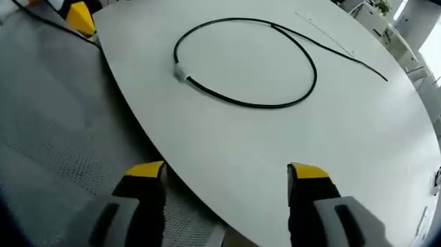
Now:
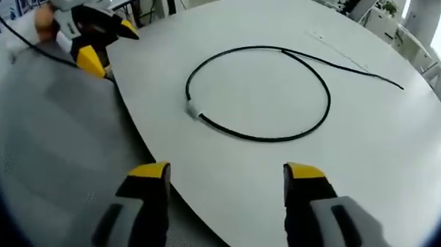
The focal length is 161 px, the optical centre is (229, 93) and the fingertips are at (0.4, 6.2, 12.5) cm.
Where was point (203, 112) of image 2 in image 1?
[191, 75]
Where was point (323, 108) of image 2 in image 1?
[309, 81]
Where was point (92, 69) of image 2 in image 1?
[82, 23]
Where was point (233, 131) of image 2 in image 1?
[221, 94]
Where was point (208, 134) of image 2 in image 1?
[194, 96]
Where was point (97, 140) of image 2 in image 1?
[80, 103]
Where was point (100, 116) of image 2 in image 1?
[83, 79]
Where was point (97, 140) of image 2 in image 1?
[79, 104]
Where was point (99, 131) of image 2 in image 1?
[82, 94]
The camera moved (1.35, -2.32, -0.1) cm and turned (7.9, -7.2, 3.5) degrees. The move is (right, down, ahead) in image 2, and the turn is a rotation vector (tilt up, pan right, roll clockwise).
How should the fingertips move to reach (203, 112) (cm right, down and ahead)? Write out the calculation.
In image 1: (191, 75)
Lens distortion: small
With the camera's turn undone = (191, 75) rotated by (-7.9, 7.2, -3.5) degrees = (212, 99)
Parallax in y = 99 - 112 = -13 px
Pixels from centre = 99 - 93 = 6 px
Depth = (focal length * move down - pixels from centre * move ahead) / parallax = (161 * (-2.32) - 6 * (-0.1)) / (-13) = (-373.52 - (-0.6)) / (-13) = -372.92 / (-13) = 28.7 cm
Right of the camera = (x - centre x) * depth / focal length = (203 - 229) * 28.7 / 161 = -4.6 cm
Down from the camera = (y - centre y) * depth / focal length = (112 - 93) * 28.7 / 161 = 3.4 cm
From the fingertips = (right, down, depth) - fingertips = (-4.6, 3.4, 28.7) - (0.4, 6.2, 12.5) = (-5.0, -2.8, 16.2) cm
Between the fingers? no
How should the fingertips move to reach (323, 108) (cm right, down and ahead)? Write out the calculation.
In image 1: (309, 81)
Lens distortion: too large to triangulate
Depth by eye ~ 28.4 cm
Right of the camera ~ 19.1 cm
Down from the camera ~ 3.0 cm
From the fingertips = (right, down, depth) - fingertips = (19.1, 3.0, 28.4) - (0.4, 6.2, 12.5) = (18.7, -3.2, 15.9) cm
Between the fingers? no
